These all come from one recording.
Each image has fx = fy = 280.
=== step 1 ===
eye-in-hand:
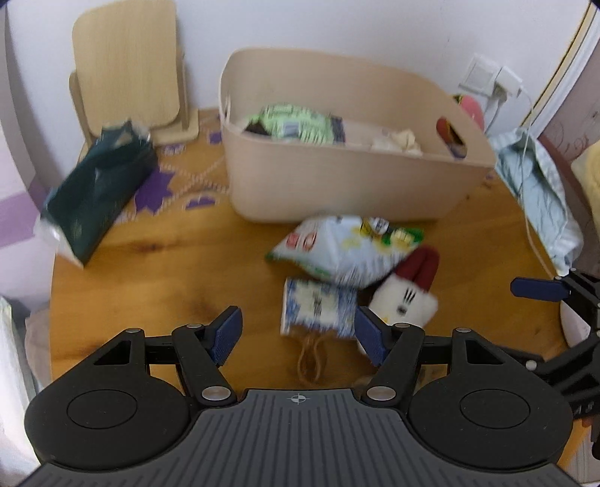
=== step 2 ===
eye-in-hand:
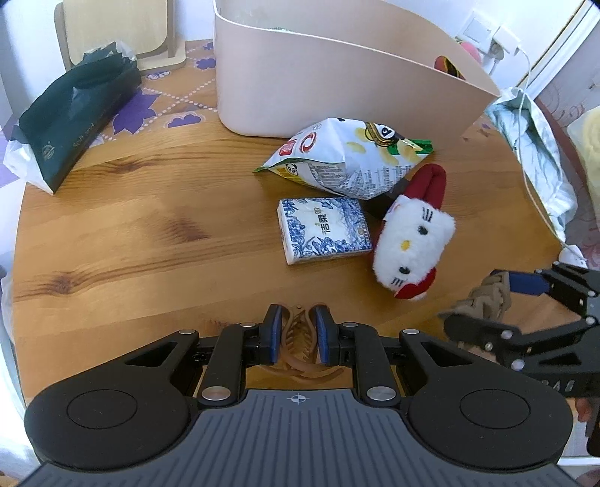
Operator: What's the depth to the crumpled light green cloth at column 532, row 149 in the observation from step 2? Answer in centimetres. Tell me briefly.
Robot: Approximately 46.3 centimeters.
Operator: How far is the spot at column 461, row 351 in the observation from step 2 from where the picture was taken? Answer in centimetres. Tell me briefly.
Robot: It's roughly 7.4 centimeters from the lens.
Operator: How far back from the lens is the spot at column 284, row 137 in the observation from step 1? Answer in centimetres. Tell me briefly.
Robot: Roughly 27.3 centimeters.
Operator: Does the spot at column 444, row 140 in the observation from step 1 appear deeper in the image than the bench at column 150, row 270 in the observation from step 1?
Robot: Yes
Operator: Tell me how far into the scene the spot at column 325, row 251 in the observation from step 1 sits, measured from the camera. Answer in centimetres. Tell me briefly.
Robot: Roughly 19.7 centimeters.
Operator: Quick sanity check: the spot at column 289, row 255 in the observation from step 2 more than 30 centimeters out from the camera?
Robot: No
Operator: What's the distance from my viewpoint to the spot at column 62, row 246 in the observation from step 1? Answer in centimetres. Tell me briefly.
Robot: 19.3 centimeters from the camera.
